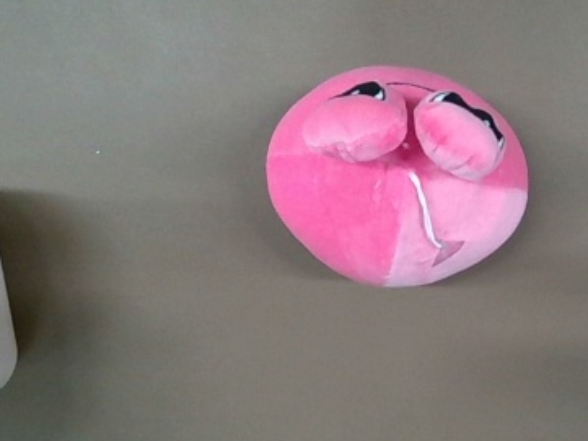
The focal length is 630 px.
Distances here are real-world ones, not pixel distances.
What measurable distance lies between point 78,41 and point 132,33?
0.152ft

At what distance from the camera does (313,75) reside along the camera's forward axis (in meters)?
0.517

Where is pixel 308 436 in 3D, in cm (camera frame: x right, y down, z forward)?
(1.4, 19.7, 56.9)

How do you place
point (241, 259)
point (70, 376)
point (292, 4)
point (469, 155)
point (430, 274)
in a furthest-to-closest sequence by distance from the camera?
point (70, 376) → point (241, 259) → point (292, 4) → point (430, 274) → point (469, 155)

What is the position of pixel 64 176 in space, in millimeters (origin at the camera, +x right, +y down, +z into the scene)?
(-193, -37, 572)

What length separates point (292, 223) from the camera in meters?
0.451

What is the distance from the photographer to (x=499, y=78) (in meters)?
0.489

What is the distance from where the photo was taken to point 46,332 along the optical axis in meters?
0.600

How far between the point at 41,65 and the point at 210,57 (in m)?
0.144

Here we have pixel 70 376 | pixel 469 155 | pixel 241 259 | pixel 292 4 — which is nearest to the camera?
pixel 469 155

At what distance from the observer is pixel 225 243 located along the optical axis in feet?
1.818

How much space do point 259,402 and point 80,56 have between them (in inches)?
13.09

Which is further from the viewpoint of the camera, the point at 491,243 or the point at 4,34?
the point at 4,34

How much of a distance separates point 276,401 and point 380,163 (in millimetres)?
282

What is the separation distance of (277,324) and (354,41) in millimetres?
248

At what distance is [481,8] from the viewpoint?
48.3cm

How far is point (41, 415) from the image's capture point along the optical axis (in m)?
0.615

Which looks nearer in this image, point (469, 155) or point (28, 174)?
point (469, 155)

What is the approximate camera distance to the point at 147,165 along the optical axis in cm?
55.6

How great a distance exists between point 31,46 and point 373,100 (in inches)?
13.60

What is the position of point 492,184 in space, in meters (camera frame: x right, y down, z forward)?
(0.129, -0.023, 0.398)

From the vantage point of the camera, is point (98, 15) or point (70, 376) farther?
point (70, 376)

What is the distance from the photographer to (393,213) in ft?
1.263
